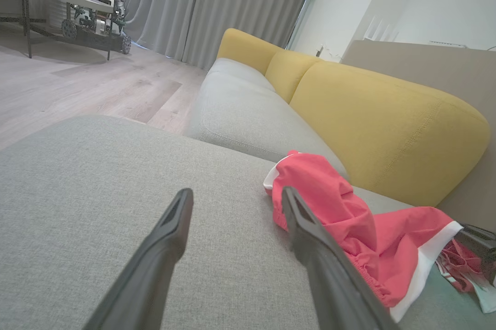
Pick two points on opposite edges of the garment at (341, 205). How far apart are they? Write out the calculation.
Real size ≈ 25.1 cm
Endpoints: (282, 159), (428, 273)
Size in the image = sqrt((428 - 282)^2 + (273 - 159)^2) = 185 px
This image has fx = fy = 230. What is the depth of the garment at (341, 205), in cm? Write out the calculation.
Distance = focal length * real size / size in the image = 230 * 25.1 / 185 = 31.2 cm
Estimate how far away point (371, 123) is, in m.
0.796
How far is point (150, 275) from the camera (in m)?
0.064
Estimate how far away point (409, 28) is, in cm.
147.9
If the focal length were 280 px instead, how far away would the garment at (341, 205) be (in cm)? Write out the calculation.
Distance = focal length * real size / size in the image = 280 * 25.1 / 185 = 38.0 cm
